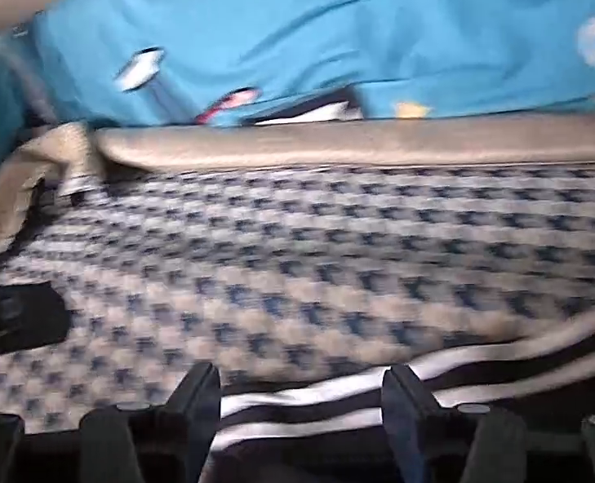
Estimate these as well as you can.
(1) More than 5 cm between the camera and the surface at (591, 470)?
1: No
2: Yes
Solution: 2
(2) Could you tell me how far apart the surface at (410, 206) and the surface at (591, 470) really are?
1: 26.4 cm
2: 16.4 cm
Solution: 1
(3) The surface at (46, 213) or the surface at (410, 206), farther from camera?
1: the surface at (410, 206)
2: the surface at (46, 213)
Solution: 2
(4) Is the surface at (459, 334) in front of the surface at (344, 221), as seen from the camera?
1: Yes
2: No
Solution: 1
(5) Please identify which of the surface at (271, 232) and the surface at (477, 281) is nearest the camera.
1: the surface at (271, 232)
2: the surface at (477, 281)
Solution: 2
